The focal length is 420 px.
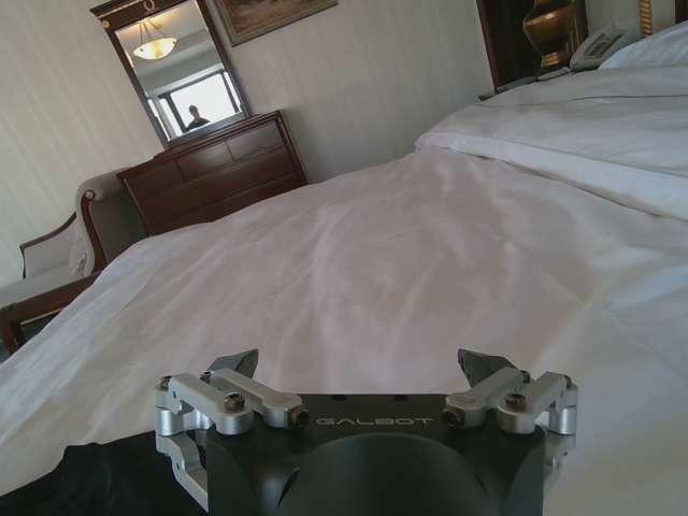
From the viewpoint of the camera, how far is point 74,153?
3.10 metres

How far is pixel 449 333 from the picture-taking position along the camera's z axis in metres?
0.40

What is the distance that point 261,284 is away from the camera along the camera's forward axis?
0.68 m

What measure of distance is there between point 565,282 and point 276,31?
10.061 feet

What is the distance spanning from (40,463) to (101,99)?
3.22 meters

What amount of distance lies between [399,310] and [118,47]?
10.595 ft

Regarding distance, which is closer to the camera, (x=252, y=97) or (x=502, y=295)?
(x=502, y=295)

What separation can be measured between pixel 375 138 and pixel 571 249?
292.0 centimetres

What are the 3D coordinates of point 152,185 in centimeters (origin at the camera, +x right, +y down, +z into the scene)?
(-124.3, -49.9, 277.9)

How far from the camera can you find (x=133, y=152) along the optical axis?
3.13 metres

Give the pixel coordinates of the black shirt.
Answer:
[90, 472]

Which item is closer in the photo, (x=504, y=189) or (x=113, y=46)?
(x=504, y=189)

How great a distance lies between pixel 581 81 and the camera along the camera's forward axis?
1.00 metres

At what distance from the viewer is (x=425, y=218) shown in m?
0.67

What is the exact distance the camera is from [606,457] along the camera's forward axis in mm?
243

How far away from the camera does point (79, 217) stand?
2571mm

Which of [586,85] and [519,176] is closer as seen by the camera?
[519,176]

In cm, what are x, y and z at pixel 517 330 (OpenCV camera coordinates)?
(15.8, 6.2, 37.3)
